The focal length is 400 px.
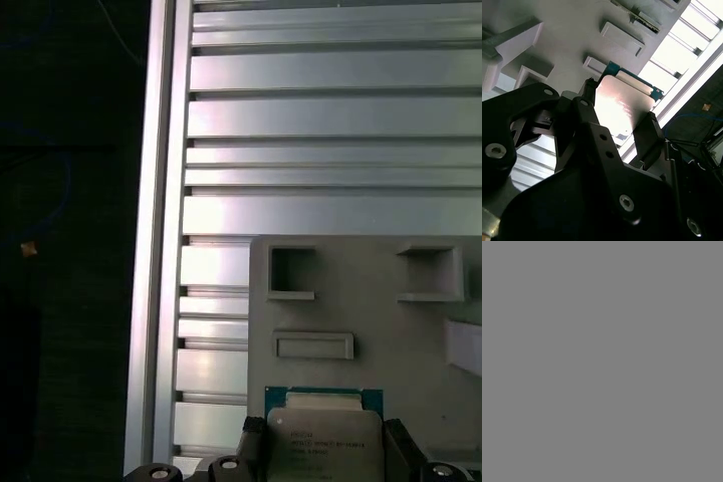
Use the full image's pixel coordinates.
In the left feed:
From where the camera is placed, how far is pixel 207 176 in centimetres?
32.0

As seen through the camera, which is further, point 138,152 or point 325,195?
point 138,152

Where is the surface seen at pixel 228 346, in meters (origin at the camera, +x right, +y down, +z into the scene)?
(-0.009, 0.080, 0.301)

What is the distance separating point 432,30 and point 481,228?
16.0cm

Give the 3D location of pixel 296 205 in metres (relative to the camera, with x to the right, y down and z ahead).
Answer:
(0.043, -0.027, 0.305)

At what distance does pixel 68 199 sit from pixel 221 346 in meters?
1.05

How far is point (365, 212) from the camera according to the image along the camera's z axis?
296 mm

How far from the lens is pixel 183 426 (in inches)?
11.76

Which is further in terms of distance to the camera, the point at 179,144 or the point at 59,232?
the point at 59,232

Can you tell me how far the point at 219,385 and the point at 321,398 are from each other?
0.17m

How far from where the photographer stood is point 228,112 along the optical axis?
322 mm

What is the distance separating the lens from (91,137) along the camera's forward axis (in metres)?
1.22

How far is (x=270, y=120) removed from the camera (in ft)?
1.04

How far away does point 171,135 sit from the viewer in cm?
32.7

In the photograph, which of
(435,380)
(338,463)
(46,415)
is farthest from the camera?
(46,415)

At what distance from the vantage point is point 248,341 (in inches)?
11.48

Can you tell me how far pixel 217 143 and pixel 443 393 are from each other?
0.25 m

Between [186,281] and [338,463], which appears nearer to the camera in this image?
[338,463]

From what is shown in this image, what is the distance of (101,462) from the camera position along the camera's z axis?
43.04 inches

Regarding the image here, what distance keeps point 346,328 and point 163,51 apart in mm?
267

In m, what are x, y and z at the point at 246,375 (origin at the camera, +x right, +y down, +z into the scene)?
(0.004, 0.101, 0.295)

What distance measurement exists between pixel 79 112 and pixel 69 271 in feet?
1.58

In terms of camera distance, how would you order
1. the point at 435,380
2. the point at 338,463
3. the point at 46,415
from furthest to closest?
the point at 46,415
the point at 435,380
the point at 338,463
